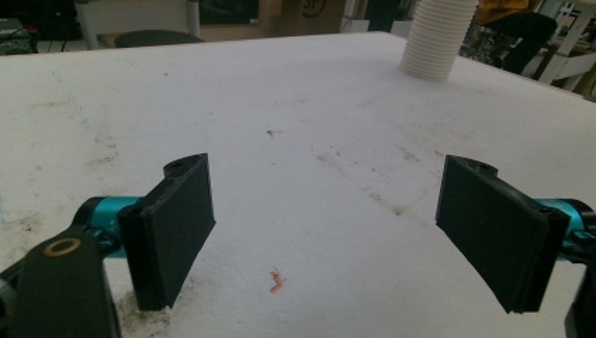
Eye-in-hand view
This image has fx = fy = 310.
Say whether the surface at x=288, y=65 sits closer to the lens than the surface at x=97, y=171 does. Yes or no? No
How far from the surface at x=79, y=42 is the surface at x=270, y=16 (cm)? 151.6
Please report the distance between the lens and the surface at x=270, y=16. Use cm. 262.3
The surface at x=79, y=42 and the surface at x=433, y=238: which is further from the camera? surface at x=79, y=42
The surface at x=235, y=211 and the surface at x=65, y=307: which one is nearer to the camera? surface at x=65, y=307
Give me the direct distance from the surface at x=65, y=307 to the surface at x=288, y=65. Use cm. 38.9
